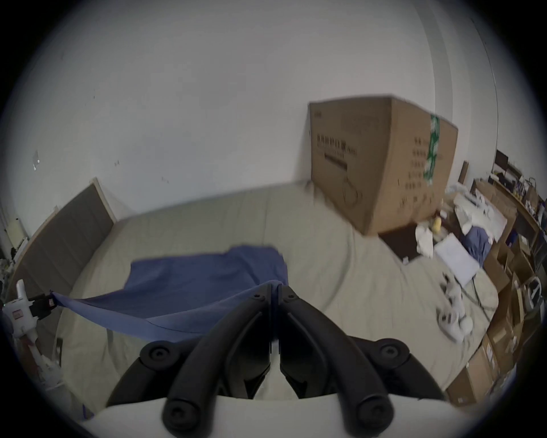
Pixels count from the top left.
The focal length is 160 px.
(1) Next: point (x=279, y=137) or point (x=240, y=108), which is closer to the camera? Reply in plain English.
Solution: From the camera's viewpoint, the closer of point (x=279, y=137) and point (x=240, y=108) is point (x=240, y=108).
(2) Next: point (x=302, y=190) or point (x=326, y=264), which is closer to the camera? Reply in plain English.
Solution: From the camera's viewpoint, the closer of point (x=302, y=190) and point (x=326, y=264) is point (x=326, y=264).
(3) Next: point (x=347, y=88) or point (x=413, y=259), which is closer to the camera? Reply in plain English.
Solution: From the camera's viewpoint, the closer of point (x=347, y=88) and point (x=413, y=259) is point (x=413, y=259).
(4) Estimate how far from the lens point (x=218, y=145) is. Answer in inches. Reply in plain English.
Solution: Point (x=218, y=145) has a depth from the camera of 31.6 in.
